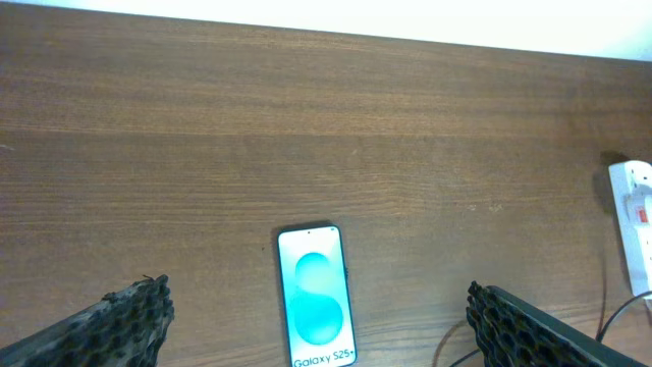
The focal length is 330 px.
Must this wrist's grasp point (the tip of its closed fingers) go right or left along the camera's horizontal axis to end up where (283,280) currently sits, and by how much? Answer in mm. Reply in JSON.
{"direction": "left", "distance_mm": 47}

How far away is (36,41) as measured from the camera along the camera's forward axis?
0.362 metres

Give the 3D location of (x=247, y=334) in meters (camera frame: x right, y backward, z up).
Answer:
(-0.087, -0.360, -0.165)

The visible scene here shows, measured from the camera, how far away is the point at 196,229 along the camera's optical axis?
14.45 inches

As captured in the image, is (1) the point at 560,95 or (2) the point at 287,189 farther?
(1) the point at 560,95

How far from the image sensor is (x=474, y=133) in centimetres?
48.0

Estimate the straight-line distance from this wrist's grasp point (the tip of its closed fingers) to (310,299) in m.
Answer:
0.295

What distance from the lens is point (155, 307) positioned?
0.293ft

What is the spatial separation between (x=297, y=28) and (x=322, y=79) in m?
0.077

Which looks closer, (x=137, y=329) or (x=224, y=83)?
(x=137, y=329)

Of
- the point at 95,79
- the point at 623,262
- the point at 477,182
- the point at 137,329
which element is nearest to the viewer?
the point at 137,329

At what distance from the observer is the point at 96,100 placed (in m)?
0.366

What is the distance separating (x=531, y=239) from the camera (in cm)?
47.0

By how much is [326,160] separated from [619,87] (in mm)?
553

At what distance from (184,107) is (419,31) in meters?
0.333

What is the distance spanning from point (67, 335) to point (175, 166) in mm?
336

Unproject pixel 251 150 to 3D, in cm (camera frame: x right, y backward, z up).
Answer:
(-9.0, -39.8, 4.0)

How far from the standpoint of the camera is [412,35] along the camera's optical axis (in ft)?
1.559

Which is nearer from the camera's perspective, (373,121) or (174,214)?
(174,214)

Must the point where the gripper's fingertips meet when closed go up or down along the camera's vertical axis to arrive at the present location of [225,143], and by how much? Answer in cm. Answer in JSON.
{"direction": "up", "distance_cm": 8.2}

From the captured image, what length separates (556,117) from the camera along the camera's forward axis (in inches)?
20.61

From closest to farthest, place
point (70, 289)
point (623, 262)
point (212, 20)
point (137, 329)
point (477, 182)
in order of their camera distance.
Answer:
point (137, 329) < point (70, 289) < point (212, 20) < point (477, 182) < point (623, 262)

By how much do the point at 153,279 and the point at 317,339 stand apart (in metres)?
0.188

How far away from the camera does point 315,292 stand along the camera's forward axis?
0.377 meters

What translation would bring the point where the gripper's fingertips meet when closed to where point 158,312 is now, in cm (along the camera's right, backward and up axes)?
(-4.6, 0.4, -0.2)

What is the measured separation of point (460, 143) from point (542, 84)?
0.196m

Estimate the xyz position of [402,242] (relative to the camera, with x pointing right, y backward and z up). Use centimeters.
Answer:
(9.7, -42.2, -7.4)
